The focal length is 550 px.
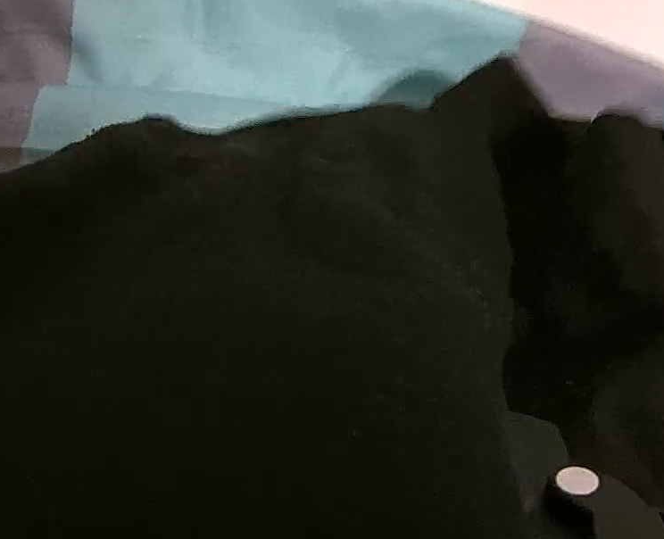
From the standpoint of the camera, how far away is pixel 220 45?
254 millimetres

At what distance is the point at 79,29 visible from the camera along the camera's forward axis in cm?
23.0

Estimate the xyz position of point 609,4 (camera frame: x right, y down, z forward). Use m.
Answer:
(0.169, -0.166, 0.282)

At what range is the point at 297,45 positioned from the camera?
0.870 feet

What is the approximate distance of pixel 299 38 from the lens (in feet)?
0.863

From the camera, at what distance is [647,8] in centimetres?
28.5

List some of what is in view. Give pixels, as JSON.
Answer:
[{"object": "large black garment", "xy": [192, 360]}]

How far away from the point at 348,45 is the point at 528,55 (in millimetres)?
114

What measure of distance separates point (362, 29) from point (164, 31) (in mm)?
103

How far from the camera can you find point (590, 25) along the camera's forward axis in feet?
0.971

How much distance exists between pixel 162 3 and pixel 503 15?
0.190 m

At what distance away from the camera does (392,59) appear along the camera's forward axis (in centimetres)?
28.1

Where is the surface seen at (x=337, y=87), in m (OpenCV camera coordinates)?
(0.002, -0.097, 0.284)

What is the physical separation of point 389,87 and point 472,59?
0.171ft

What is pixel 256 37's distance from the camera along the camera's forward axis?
257mm
